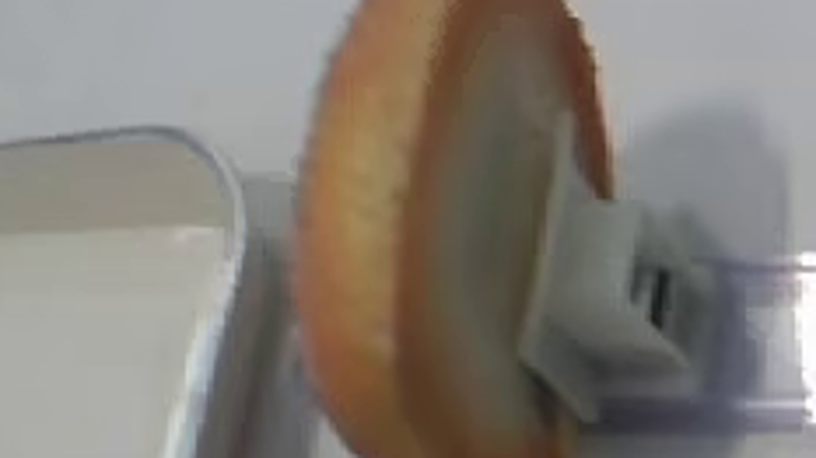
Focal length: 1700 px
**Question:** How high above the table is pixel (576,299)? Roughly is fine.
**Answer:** 4 centimeters

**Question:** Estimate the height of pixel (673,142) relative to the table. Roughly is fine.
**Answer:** 0 centimeters

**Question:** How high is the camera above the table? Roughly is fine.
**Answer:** 27 centimeters

